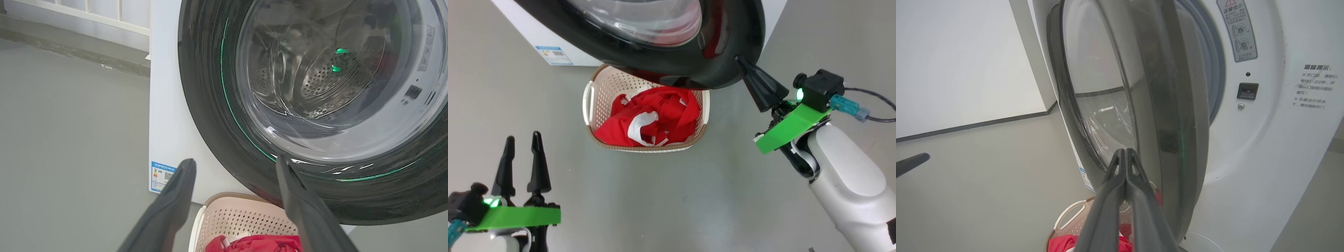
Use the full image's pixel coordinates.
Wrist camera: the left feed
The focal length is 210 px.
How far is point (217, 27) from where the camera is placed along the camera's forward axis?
0.314m

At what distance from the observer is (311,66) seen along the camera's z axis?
355 mm

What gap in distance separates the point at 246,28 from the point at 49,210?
0.527 meters

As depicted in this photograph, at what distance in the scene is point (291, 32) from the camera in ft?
1.090

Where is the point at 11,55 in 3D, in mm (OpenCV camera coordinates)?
(-910, -300, 907)

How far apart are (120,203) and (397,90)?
2.032 feet

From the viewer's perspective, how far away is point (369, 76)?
13.56 inches

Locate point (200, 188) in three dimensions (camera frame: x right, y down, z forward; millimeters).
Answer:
(-55, 150, 501)

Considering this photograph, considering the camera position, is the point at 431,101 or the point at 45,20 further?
the point at 45,20

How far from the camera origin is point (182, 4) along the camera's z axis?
0.973 ft

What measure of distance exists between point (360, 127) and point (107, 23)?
1167 millimetres

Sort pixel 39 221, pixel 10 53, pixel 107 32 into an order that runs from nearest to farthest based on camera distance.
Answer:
pixel 39 221 → pixel 10 53 → pixel 107 32

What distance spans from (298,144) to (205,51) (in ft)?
0.810

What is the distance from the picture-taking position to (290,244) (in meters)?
0.399

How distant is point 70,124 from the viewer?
0.662m

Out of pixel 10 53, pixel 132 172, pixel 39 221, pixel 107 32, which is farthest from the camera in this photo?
pixel 107 32

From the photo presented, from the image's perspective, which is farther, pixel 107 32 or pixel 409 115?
pixel 107 32

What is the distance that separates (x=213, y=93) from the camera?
14.24 inches

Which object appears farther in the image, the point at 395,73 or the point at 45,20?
the point at 45,20

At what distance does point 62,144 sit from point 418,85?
0.836 m

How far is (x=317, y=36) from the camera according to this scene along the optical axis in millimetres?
328

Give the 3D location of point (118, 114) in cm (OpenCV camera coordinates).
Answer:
(-37.4, -4.2, 76.6)

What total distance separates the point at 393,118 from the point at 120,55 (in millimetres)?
1132
